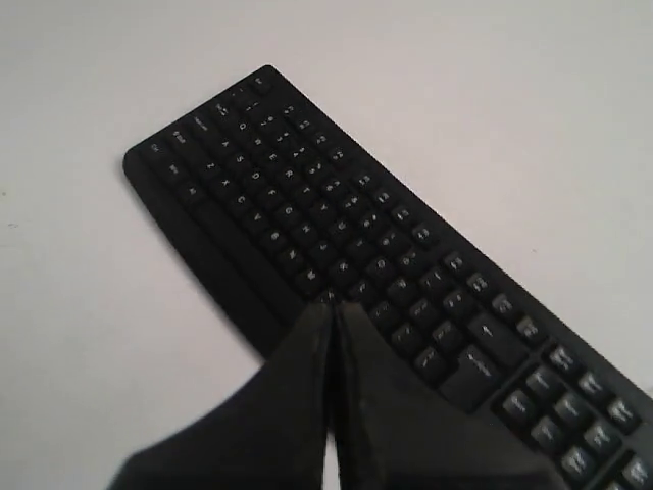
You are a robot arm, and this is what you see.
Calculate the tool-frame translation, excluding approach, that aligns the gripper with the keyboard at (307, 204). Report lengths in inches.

Go 0.4 in to the left and 1.3 in down.

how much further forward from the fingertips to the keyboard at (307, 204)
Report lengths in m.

That'd be 0.226 m.

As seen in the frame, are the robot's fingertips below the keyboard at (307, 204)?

Yes.

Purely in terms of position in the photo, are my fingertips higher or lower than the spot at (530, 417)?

The fingertips are higher in the photo.

